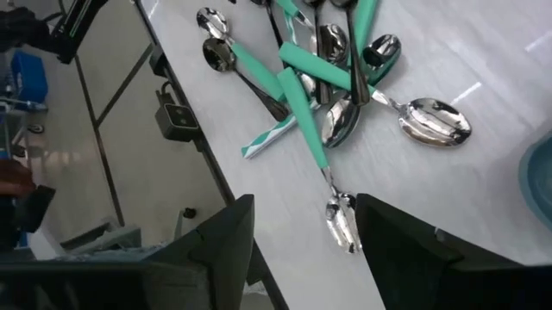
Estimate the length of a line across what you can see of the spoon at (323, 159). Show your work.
True size ≈ 18.5 cm
Edges: (295, 75), (355, 252)
Apparent size = √((355 - 295)² + (252 - 75)²) = 187 px
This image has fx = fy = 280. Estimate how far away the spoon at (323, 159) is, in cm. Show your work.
Distance = focal length · true size / apparent size = 280 · 18.5 / 187 = 27.7 cm
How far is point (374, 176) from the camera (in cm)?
26.5
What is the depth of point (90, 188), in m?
2.336
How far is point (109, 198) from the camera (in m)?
2.143
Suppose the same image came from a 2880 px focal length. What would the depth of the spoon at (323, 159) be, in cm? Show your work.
Distance = focal length · true size / apparent size = 2880 · 18.5 / 187 = 284.9 cm
